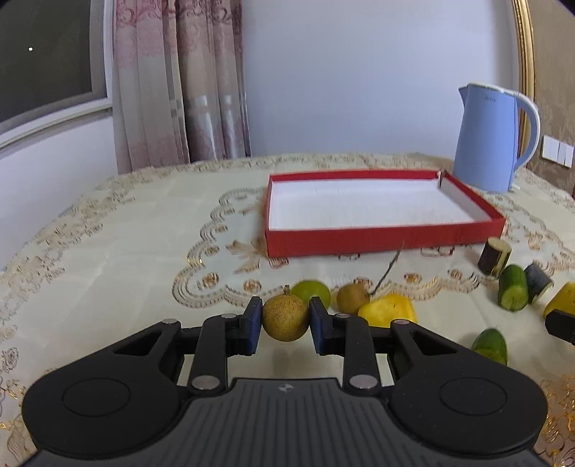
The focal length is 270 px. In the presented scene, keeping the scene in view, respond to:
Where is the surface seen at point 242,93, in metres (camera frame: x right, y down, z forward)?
(-0.212, -0.719, 1.181)

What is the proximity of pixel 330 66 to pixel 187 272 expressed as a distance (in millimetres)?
1147

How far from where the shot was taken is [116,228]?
36.9cm

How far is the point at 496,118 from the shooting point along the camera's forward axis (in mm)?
384

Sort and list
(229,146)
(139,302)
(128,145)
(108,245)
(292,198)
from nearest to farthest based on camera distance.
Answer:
(139,302), (108,245), (292,198), (128,145), (229,146)

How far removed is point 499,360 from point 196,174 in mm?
601

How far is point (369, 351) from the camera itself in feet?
0.25

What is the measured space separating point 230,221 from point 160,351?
0.998 ft

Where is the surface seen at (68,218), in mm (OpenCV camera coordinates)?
(-455, -44, 426)

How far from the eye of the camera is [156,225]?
1.221 ft

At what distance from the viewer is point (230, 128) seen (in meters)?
1.10

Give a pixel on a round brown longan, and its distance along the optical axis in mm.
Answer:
(286,318), 133 mm

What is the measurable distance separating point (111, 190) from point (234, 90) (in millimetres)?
794

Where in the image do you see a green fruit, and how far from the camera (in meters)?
[318,289], 0.204 meters

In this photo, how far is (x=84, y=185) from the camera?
0.74m

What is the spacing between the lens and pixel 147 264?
28.7cm

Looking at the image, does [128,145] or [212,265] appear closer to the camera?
[212,265]

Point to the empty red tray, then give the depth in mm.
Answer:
(381, 243), 278 mm

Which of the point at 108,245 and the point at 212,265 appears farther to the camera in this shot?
the point at 108,245

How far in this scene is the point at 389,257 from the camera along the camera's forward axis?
0.28m
